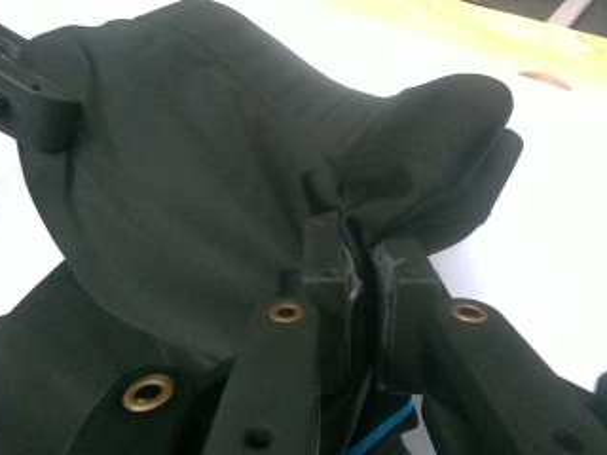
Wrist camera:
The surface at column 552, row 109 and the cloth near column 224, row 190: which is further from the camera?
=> the surface at column 552, row 109
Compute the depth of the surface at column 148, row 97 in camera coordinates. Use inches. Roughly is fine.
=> ~5 in
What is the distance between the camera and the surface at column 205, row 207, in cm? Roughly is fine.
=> ~12 cm
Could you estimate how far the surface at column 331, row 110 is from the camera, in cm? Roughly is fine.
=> ~12 cm
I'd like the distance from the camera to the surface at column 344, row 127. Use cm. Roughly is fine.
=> ~12 cm
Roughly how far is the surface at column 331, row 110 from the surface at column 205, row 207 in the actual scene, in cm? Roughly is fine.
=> ~5 cm
